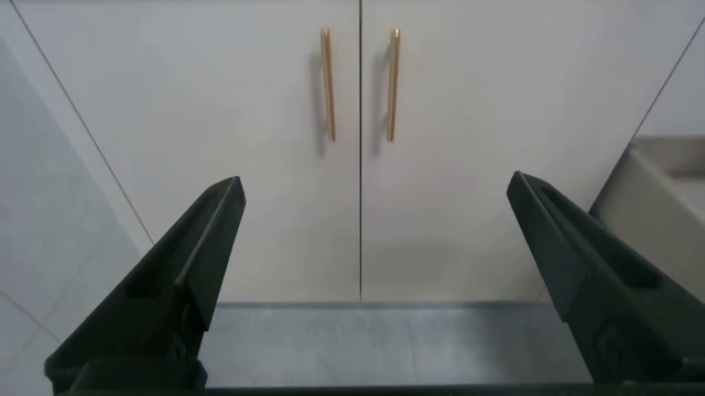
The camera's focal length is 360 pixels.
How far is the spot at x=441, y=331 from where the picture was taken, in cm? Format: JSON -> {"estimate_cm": 81.3}
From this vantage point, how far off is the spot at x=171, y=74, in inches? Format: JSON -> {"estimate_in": 17.7}
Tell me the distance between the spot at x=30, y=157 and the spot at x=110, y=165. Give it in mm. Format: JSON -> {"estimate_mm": 105}
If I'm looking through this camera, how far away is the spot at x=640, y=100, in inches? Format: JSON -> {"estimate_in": 18.2}
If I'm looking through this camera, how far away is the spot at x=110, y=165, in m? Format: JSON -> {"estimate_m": 0.548}
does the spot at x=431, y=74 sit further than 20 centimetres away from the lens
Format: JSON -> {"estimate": true}
